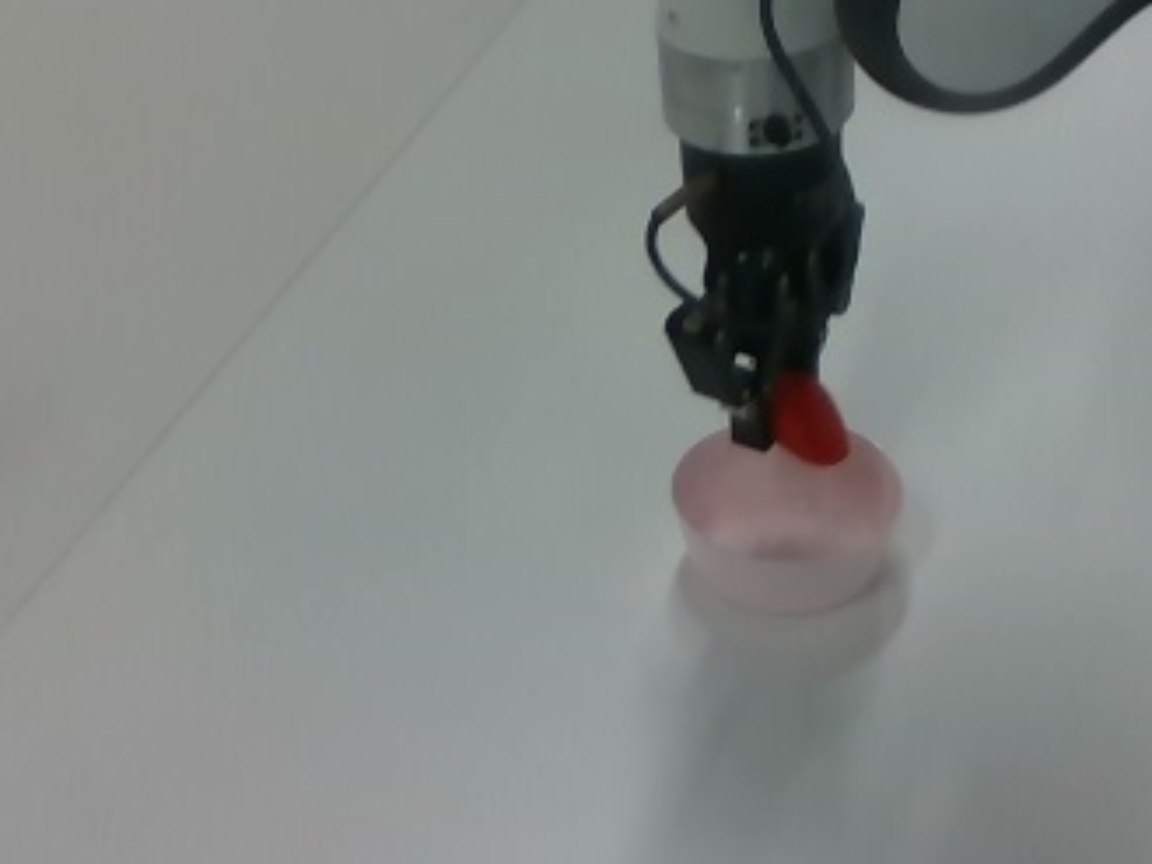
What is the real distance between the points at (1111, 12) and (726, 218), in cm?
21.9
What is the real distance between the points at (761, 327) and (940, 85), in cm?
22.1
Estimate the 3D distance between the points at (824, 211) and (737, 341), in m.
0.08
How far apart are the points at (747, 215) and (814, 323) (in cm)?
10.7
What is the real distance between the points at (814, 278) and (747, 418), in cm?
7.5
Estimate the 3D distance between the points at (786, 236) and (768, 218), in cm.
1.3
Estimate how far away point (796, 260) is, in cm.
100.7
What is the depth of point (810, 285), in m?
1.01
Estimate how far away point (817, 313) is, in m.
1.03
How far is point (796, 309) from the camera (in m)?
1.03
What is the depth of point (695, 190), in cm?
96.2
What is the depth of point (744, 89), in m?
0.90
